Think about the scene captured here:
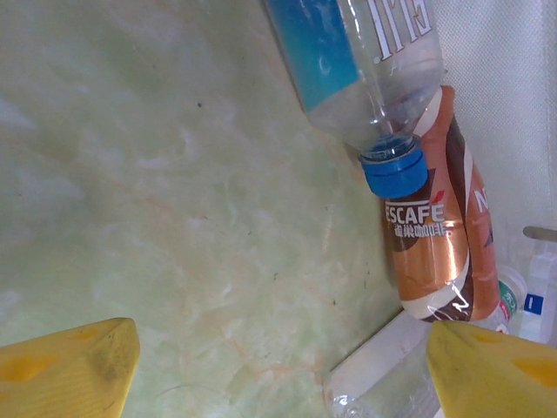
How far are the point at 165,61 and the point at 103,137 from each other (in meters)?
0.037

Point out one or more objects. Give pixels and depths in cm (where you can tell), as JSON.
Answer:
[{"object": "clear bottle", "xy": [383, 383]}, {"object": "brown-orange coffee bottle", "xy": [430, 252], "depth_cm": 19.1}, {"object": "blue cap", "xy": [396, 172], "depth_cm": 16.5}]

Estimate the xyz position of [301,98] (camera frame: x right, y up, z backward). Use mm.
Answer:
(11, 54, -167)

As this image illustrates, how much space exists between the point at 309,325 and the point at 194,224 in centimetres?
9.6

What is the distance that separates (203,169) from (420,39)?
0.334 feet

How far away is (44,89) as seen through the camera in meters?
0.106

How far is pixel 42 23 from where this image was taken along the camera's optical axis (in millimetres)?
103

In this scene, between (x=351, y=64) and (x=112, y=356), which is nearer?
(x=112, y=356)

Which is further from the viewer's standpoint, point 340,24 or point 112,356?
point 340,24

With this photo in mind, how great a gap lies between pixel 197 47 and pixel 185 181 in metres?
0.053

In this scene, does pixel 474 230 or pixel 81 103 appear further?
pixel 474 230

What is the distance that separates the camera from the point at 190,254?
14.4 cm

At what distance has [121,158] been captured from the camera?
0.401 feet

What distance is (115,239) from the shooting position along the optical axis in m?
0.125

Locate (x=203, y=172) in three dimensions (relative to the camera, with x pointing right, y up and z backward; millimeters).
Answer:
(-31, 15, -143)

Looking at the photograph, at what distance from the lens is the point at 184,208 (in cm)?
14.0

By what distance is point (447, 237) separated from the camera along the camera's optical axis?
186mm

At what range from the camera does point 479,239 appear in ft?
0.616
